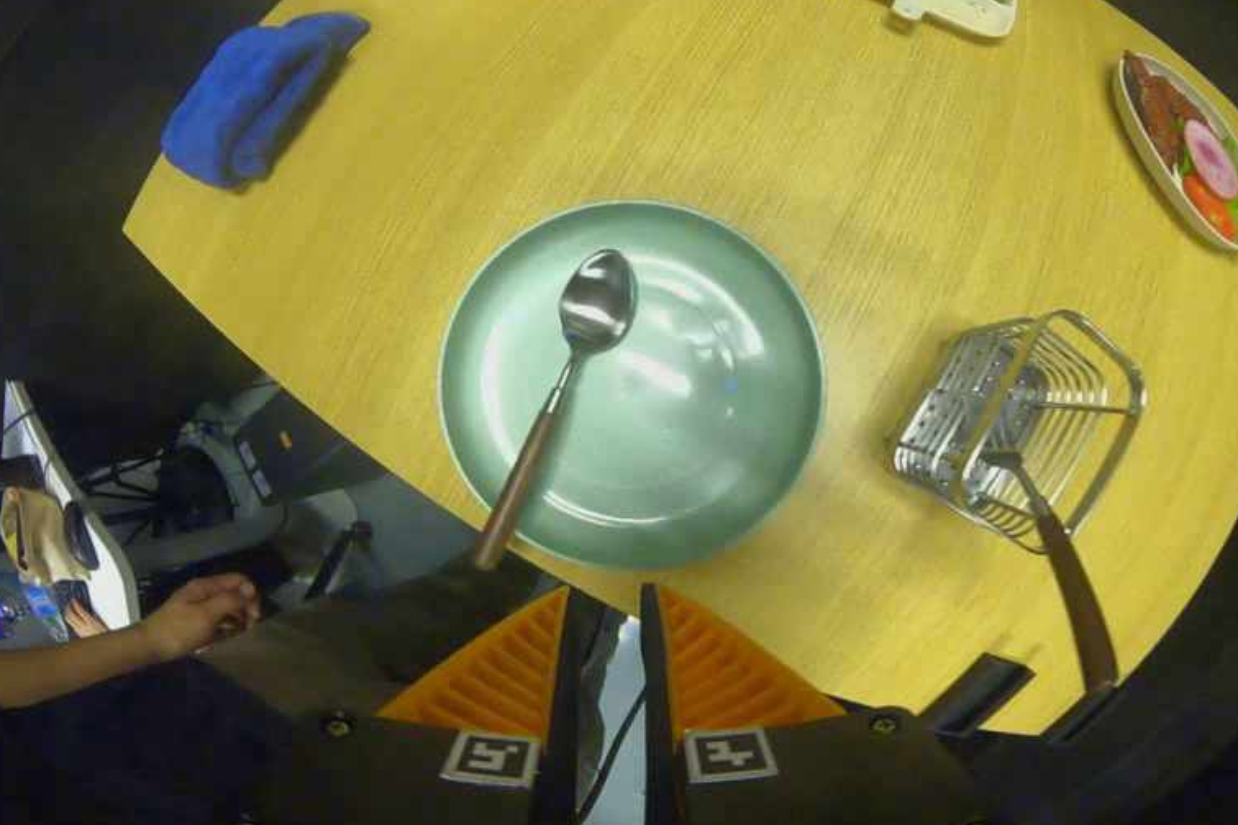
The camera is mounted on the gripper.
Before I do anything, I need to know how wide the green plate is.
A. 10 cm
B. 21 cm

B.

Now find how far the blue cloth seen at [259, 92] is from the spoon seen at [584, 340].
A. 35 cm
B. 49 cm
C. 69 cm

A.

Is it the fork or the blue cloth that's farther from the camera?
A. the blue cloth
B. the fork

A.

